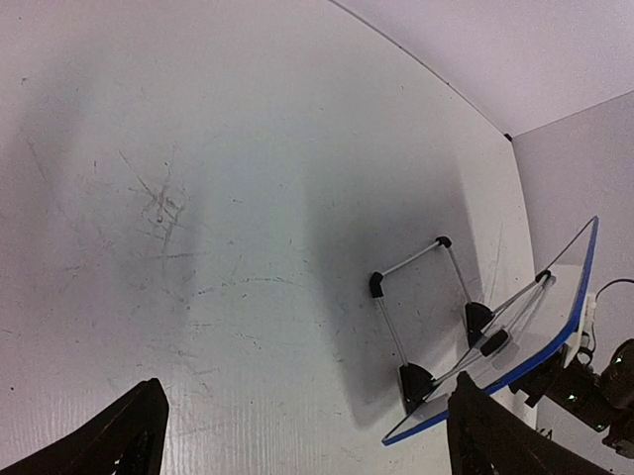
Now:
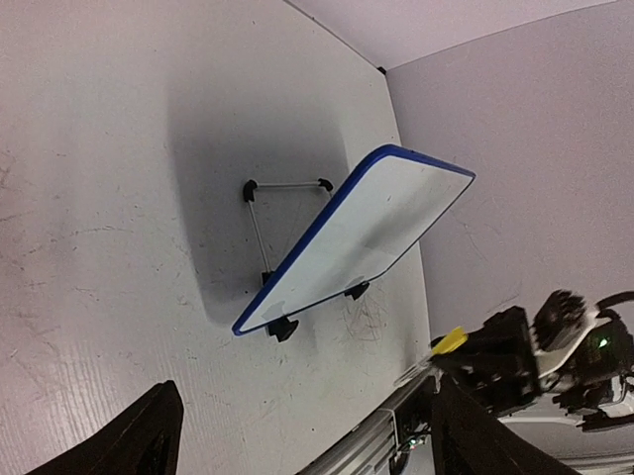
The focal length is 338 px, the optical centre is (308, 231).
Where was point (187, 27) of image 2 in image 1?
[347, 88]
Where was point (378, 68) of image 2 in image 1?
[505, 135]
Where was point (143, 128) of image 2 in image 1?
[314, 184]
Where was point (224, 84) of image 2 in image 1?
[382, 148]
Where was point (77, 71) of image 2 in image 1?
[252, 121]
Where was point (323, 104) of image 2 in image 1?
[463, 172]
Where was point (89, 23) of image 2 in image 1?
[259, 74]
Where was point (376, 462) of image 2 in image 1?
out of view
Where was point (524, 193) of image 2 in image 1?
out of view
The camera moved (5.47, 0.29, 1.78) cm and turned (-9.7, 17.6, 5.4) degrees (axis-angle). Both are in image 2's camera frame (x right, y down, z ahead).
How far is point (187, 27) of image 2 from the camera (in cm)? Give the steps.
Match in image 1: (347, 88)
Lens distortion: too large to triangulate
Depth ≈ 32.2 cm
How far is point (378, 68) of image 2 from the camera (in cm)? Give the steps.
Match in image 1: (505, 135)
Lens distortion: too large to triangulate
Depth ≈ 81.8 cm
